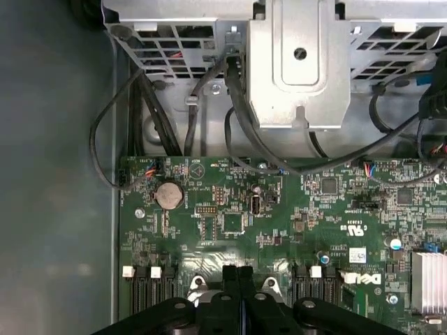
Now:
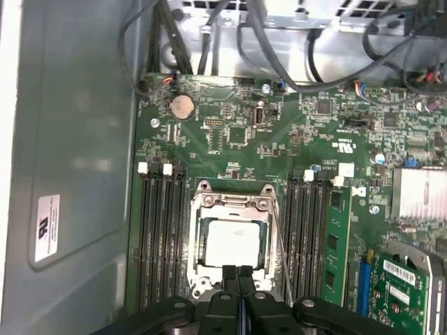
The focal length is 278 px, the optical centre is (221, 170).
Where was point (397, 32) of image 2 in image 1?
[407, 89]
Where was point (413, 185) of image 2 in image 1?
[436, 271]
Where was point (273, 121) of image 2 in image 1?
[272, 205]
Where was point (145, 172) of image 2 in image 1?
[131, 275]
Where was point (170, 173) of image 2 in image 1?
[158, 276]
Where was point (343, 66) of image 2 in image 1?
[348, 133]
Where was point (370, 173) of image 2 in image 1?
[385, 257]
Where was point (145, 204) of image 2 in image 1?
[134, 304]
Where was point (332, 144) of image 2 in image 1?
[341, 227]
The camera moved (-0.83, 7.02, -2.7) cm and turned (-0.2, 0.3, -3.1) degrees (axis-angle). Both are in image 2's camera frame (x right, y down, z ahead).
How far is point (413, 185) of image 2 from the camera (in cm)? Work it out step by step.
In image 1: (436, 271)
Lens distortion: small
Corrected for the turn = (436, 271) rotated by (0.2, -0.3, 3.1) degrees = (428, 281)
Disparity in y = 281 - 185 = 96 px
Pixels from centre = 281 - 170 = 111 px
Depth = (focal length · move down - pixels from centre · move ahead) / disparity = (278 · 7.02 - 111 · (-2.7)) / 96 = (1951.56 - (-299.7)) / 96 = 2251.26 / 96 = 23.5 cm
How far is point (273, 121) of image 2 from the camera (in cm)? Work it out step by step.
In image 1: (272, 205)
Lens distortion: small
Corrected for the turn = (272, 205) rotated by (0.2, -0.3, 3.1) degrees = (269, 207)
Disparity in y = 207 - 121 = 86 px
Pixels from centre = 207 - 170 = 37 px
Depth = (focal length · move down - pixels from centre · move ahead) / disparity = (278 · 7.02 - 37 · (-2.7)) / 86 = (1951.56 - (-99.9)) / 86 = 2051.46 / 86 = 23.9 cm
